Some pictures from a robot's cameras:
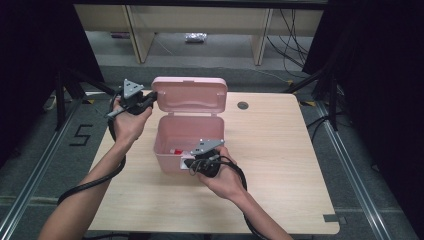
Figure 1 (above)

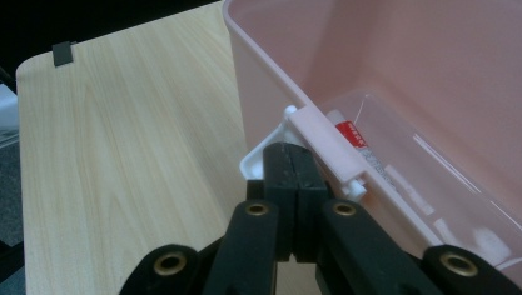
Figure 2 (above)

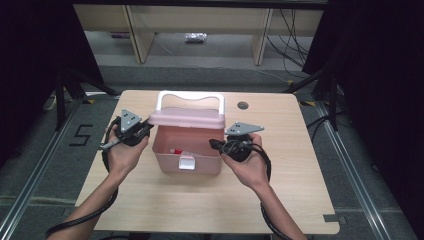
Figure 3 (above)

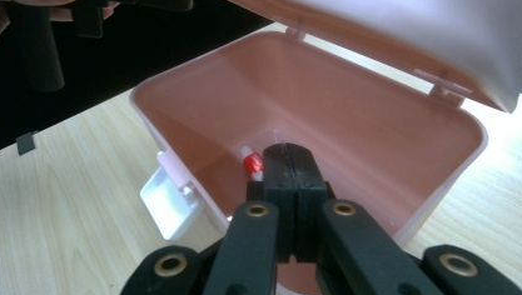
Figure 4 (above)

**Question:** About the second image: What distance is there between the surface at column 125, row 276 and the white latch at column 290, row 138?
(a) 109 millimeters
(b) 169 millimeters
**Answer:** b

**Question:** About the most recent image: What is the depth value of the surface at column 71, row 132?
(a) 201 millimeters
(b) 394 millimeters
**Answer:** b

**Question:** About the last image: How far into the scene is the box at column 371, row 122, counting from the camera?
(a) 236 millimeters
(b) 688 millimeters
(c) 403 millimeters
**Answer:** a

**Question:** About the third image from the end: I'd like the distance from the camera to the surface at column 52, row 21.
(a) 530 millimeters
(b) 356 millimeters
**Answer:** a

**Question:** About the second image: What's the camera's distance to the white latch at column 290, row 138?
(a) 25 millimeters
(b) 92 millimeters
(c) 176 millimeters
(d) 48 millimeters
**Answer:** b

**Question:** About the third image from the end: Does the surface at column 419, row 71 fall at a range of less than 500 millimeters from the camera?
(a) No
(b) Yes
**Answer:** b

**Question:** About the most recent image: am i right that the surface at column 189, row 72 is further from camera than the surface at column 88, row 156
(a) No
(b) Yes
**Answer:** a

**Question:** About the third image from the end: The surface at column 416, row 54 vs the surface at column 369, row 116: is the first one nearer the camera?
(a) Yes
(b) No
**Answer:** a

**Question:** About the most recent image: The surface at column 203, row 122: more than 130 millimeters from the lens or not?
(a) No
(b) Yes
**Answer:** b

